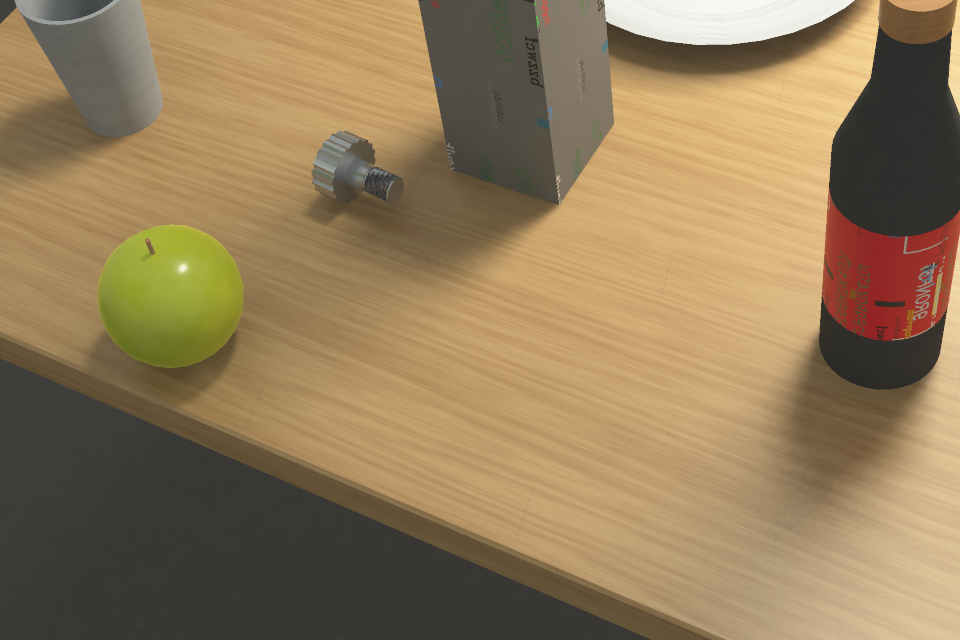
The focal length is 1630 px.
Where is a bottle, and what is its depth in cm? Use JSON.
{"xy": [894, 206], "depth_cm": 70.3}
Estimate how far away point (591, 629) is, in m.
1.77
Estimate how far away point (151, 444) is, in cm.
199.4
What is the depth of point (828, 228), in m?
0.75
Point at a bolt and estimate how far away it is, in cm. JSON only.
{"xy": [352, 170], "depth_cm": 90.9}
